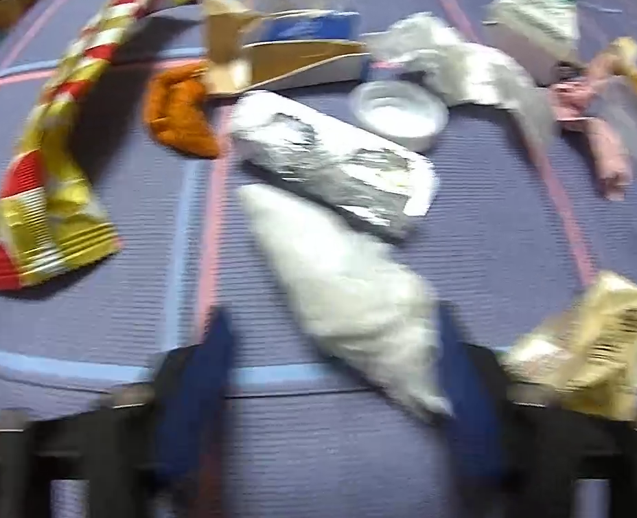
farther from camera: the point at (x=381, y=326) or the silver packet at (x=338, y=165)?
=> The silver packet at (x=338, y=165).
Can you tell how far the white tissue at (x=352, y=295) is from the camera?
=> Approx. 11.4 centimeters.
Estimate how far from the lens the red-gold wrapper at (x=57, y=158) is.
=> Approx. 12.6 centimeters.
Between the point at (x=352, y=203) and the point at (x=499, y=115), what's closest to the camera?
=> The point at (x=352, y=203).
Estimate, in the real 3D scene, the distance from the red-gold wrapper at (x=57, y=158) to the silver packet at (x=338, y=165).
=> Approx. 10.0 centimeters.
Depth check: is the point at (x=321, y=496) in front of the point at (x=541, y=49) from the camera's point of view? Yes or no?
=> Yes.
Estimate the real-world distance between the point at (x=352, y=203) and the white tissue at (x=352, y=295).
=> Approx. 4.3 centimeters.
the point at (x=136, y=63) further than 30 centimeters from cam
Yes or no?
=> No.
